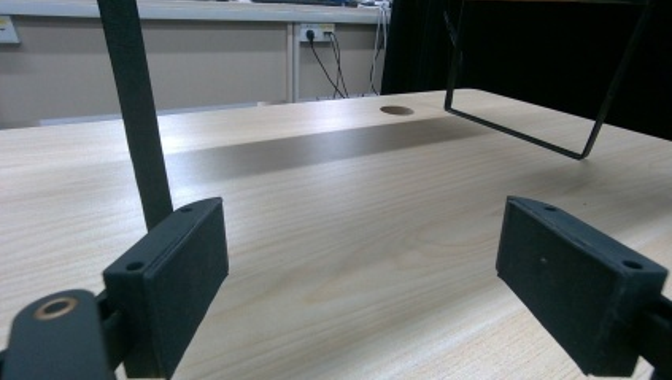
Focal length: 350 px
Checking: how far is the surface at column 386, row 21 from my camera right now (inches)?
62.4 in
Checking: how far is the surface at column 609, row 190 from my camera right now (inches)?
10.0 in
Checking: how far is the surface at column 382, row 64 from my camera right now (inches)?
66.8 in
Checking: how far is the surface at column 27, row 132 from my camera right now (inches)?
11.6 in
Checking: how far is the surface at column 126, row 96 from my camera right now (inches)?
4.6 in
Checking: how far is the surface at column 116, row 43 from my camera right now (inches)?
4.3 in
